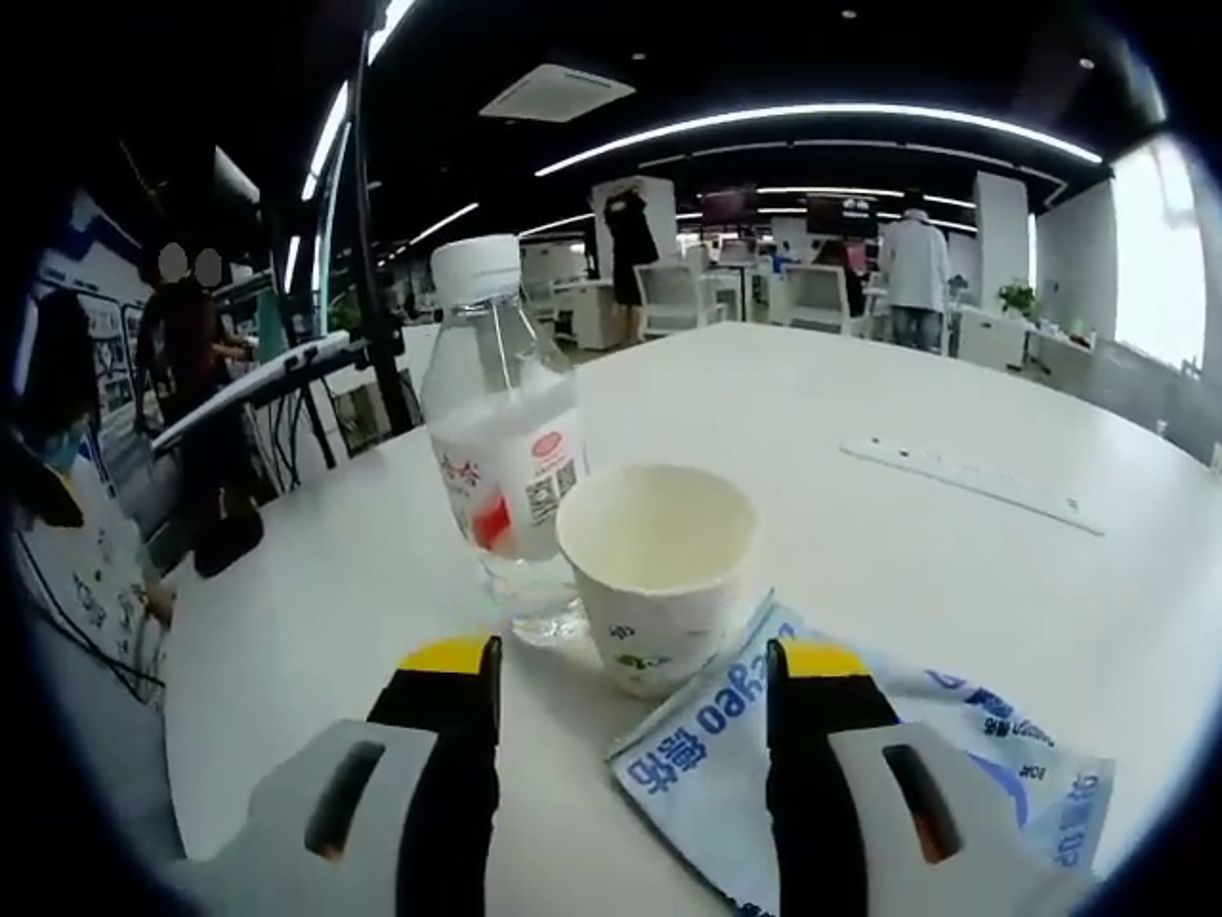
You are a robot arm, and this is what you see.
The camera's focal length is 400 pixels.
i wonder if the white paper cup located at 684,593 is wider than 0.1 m No.
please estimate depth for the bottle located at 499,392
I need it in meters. Roughly 0.127 m.
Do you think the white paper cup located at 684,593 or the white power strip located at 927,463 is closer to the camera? The white paper cup.
